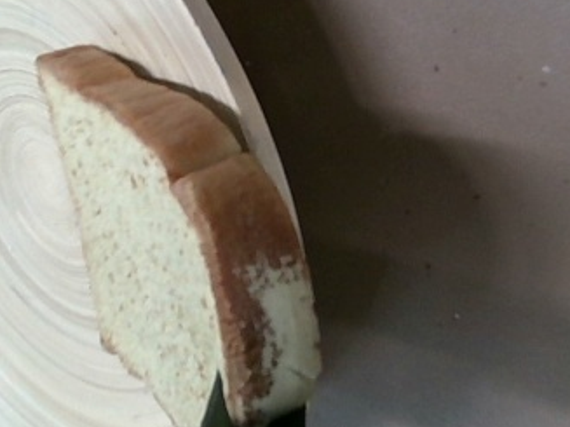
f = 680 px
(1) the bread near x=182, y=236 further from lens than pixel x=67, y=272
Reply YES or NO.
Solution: NO.
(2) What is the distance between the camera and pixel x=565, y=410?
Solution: Approx. 7 inches.
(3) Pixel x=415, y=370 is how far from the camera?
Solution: Approx. 9 inches.
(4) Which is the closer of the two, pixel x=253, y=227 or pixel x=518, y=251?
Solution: Pixel x=253, y=227.
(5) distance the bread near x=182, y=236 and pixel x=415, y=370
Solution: Approx. 4 inches.
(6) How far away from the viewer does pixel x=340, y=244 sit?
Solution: Approx. 8 inches.
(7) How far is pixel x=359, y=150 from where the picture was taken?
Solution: Approx. 8 inches.
